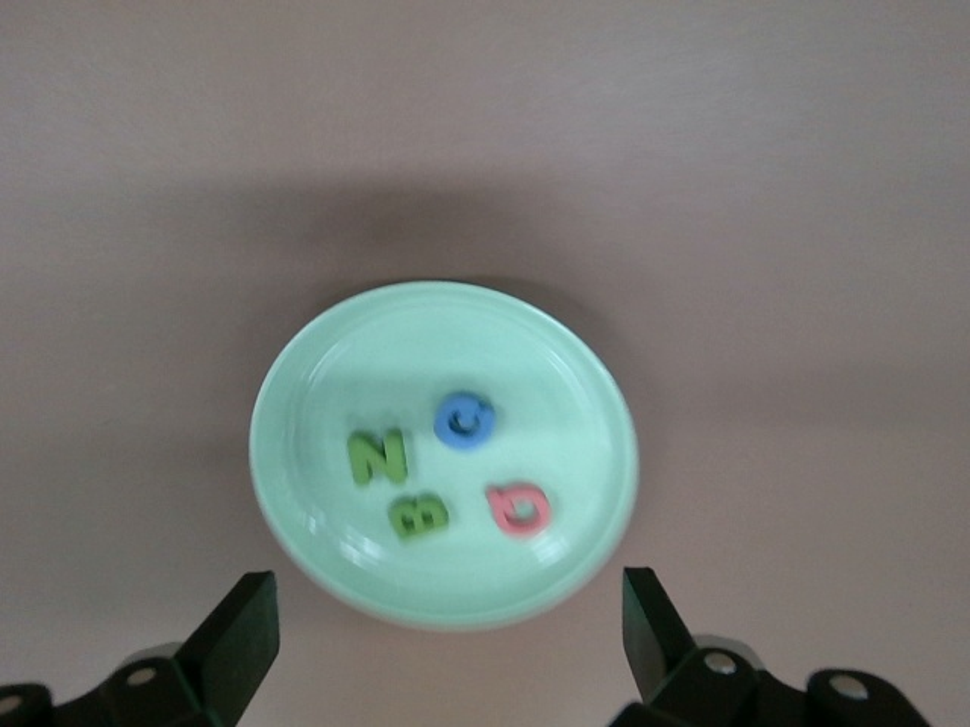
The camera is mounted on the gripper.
[request] please estimate depth for the pale green plate at <372, 370>
[reply] 30.8 cm.
[request] Can the hand, opened 15 cm, get around the pale green plate at <372, 370>?
[reply] No.
